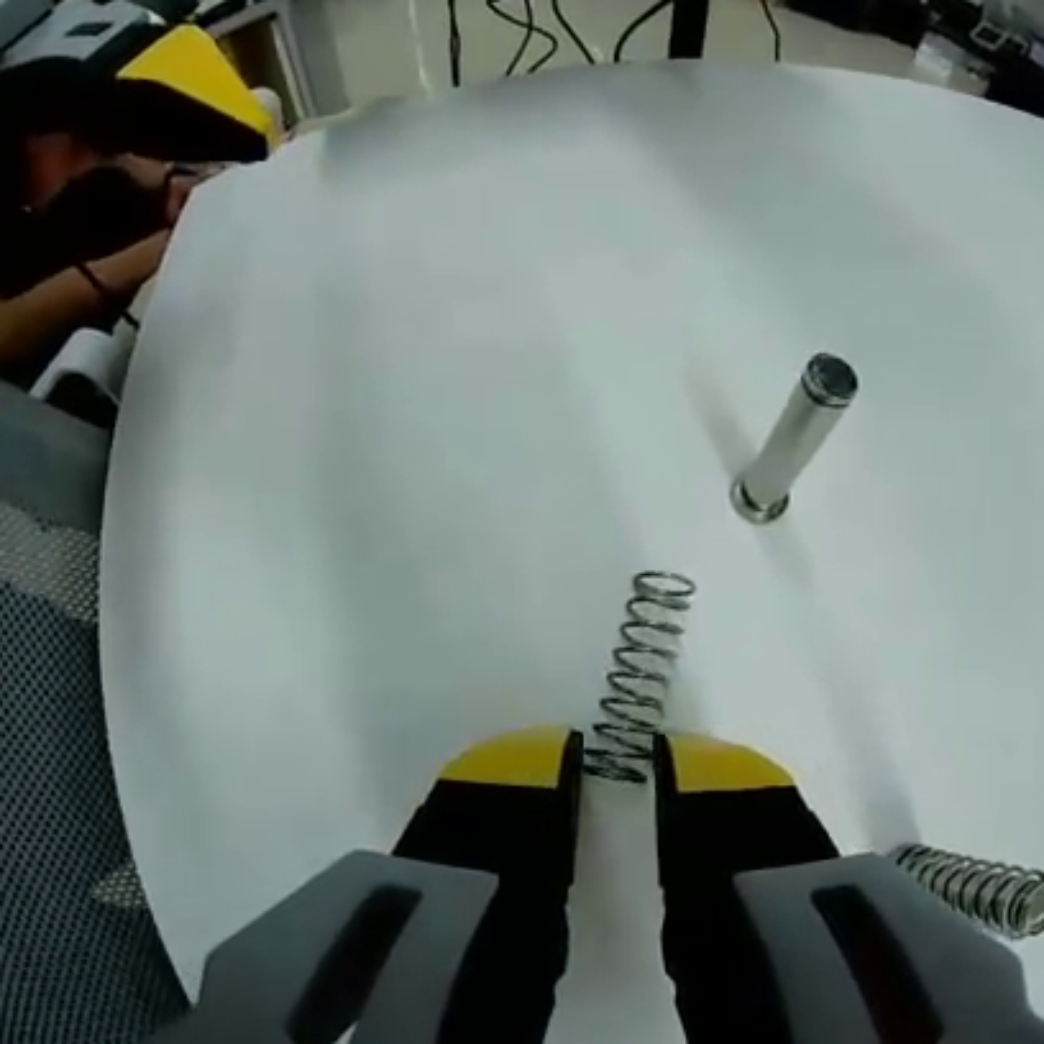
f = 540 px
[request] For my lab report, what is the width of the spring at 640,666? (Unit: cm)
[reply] 1.6
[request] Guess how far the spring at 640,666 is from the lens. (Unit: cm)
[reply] 13.2
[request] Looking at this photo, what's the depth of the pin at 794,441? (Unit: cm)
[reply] 11.5
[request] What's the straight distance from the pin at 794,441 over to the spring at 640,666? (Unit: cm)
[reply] 6.6
